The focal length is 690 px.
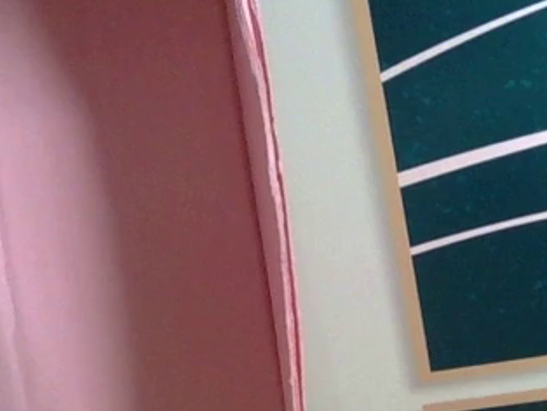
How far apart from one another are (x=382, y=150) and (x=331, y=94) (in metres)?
0.05

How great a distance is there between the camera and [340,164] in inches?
18.98

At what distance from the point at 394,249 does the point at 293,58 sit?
153 mm

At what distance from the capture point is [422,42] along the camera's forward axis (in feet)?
1.48

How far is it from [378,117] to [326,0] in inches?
3.20

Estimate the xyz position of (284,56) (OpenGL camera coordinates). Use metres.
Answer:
(0.008, 0.095, -0.460)

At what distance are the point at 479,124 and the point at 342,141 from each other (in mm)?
92

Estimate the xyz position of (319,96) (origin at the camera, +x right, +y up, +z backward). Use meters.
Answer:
(0.031, 0.071, -0.467)

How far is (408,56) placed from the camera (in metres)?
0.45

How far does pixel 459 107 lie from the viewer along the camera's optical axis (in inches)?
18.17

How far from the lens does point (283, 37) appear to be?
456 mm

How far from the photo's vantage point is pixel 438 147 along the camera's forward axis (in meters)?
0.47

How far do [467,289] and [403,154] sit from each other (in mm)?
117

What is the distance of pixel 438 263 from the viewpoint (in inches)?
19.76

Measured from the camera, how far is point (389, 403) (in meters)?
0.55

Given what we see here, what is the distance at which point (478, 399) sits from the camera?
1.772 feet

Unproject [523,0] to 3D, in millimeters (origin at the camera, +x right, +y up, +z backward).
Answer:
(154, 125, -435)

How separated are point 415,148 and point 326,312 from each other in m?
0.14
